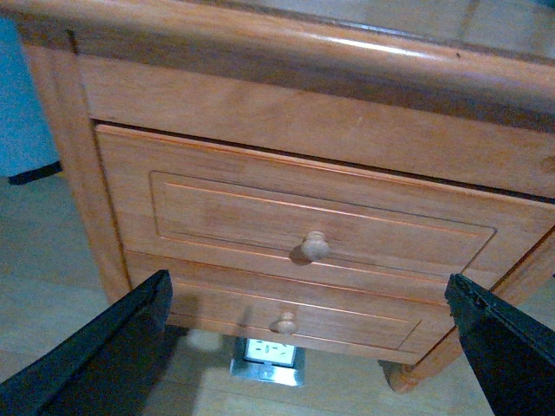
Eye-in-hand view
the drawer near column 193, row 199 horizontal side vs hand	left
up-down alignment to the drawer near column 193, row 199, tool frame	down: 0.064 meters
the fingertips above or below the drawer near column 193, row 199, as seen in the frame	below
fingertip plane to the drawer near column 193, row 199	0.175 meters
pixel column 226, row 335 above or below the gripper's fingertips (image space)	below
